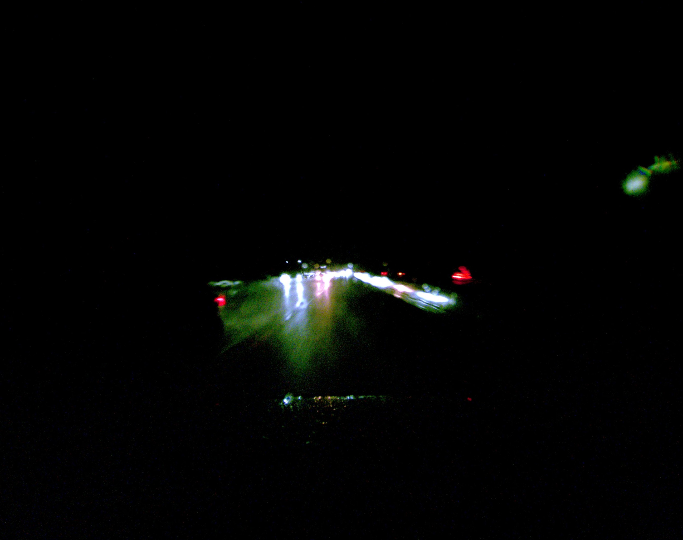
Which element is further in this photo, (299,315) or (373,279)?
(373,279)

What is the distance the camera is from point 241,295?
18.4 m

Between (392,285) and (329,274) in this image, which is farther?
(329,274)

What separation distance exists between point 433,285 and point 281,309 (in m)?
9.02

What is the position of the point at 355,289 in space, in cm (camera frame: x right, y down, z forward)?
(104, 145, 2015)

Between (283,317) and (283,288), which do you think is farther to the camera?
(283,288)

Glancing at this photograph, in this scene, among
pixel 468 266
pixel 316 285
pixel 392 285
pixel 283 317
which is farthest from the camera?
pixel 468 266

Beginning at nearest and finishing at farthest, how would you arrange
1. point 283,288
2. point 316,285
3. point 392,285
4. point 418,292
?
point 418,292 < point 392,285 < point 283,288 < point 316,285

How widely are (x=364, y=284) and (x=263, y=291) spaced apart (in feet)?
35.0

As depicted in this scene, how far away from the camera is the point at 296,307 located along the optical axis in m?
10.3

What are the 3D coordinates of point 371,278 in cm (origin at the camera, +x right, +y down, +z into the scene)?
(331, 59, 2718)

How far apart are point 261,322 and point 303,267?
29760 mm

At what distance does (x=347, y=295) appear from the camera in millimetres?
15883

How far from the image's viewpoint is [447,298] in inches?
284

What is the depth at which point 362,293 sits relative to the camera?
17.4 metres

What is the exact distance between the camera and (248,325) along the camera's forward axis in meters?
7.48

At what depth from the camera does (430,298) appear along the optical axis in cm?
859

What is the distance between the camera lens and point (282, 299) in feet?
48.9

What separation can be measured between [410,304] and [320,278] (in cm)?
2696

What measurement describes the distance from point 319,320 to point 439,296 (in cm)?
406

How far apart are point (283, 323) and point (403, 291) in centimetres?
686

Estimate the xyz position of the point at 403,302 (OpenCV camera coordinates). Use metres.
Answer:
(3.01, 1.45, 11.89)

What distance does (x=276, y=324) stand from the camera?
25.6 feet
